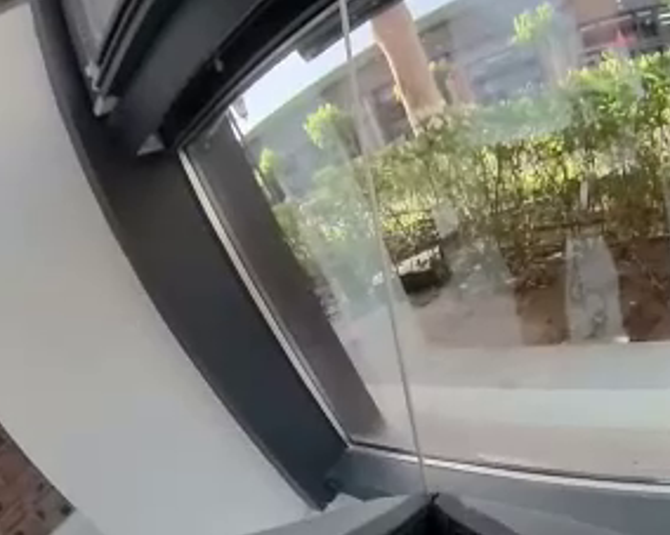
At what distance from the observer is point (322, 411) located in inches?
23.57

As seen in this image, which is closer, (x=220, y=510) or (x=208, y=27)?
(x=208, y=27)

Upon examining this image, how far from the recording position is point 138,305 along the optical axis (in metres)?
0.483

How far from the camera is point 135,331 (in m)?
0.476

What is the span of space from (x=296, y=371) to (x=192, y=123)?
0.388 metres

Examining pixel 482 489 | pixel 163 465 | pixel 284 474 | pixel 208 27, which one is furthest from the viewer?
pixel 284 474

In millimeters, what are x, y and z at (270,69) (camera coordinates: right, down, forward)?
(-73, -203, 363)

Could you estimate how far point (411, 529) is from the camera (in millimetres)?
80

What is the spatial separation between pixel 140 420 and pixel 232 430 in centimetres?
13.8

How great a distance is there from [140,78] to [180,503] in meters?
0.539

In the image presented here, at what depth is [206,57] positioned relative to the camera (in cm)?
29.4

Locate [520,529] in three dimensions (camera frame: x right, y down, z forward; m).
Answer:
(0.042, 0.064, 0.064)

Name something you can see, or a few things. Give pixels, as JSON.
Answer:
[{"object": "thin cord", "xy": [369, 180]}]

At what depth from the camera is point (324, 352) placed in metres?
0.613

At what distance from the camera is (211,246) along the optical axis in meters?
0.527

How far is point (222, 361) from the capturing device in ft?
1.703

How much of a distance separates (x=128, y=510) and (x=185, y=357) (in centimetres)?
22.9

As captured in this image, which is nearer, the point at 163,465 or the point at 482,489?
the point at 482,489
